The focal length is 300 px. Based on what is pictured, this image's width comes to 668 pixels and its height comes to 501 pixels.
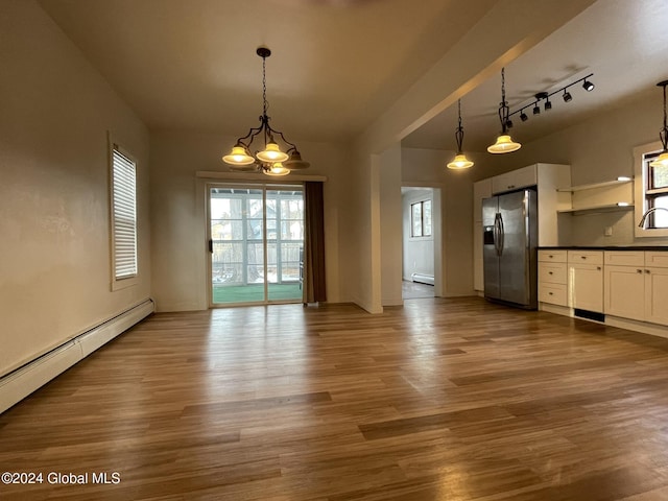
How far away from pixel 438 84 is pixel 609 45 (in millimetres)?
1618

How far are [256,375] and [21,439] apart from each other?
4.34 ft

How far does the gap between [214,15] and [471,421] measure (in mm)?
3446

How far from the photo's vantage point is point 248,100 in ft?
12.6

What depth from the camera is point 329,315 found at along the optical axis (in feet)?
14.8

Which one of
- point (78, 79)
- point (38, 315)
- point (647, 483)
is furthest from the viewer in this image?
point (78, 79)

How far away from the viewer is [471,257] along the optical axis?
6094 mm

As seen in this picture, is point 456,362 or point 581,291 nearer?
point 456,362

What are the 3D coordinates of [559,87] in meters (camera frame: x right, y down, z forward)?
(2.77, -2.00, 3.63)

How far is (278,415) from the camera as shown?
1.81 m

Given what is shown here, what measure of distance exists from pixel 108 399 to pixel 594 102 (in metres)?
6.28

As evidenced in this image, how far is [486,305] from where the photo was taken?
16.9 ft

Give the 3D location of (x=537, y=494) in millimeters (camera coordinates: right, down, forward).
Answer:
(831, 998, 1215)

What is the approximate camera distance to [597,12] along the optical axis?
240cm

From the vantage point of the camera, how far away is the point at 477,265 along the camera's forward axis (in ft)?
19.7

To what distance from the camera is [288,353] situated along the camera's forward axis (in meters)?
2.89

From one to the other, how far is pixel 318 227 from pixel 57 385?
154 inches

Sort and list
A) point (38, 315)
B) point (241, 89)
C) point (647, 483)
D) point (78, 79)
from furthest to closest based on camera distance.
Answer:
1. point (241, 89)
2. point (78, 79)
3. point (38, 315)
4. point (647, 483)

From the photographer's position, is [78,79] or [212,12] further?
[78,79]

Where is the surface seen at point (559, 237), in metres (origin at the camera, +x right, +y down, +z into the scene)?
(3.68, -0.21, 4.84)

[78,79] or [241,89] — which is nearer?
[78,79]

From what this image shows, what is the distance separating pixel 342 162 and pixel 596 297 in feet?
14.2

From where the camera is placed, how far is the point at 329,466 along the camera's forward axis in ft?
4.55
